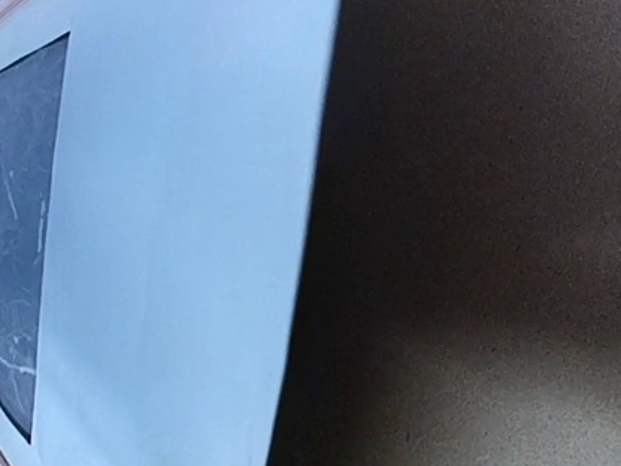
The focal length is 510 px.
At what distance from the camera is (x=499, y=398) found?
13.6cm

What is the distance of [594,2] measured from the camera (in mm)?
117

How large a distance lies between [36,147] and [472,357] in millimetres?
328

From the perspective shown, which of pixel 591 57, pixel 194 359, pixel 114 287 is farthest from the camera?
pixel 114 287

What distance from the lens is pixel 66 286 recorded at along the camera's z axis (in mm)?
283

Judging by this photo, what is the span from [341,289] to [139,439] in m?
0.14

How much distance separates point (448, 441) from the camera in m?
0.15

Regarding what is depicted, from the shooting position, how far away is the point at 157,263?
221 mm

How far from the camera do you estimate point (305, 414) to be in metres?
0.18

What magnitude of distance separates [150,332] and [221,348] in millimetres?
50

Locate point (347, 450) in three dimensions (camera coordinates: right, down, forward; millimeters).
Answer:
(14, 75, 168)

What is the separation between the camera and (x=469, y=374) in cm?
14.2

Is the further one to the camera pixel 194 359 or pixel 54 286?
pixel 54 286

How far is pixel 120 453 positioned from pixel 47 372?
0.10m

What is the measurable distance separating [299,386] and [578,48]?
0.470ft

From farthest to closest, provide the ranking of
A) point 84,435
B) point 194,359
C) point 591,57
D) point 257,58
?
point 84,435 → point 194,359 → point 257,58 → point 591,57

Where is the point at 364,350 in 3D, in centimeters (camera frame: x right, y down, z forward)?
(1.8, 3.8, 16.4)

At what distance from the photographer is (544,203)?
0.13 meters

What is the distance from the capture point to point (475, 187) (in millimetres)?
142

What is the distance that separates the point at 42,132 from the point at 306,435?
28.2 cm

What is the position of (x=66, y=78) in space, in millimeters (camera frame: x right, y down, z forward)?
(-149, -97, 281)

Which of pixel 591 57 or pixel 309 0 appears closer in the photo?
pixel 591 57

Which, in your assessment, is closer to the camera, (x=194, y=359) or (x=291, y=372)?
(x=291, y=372)
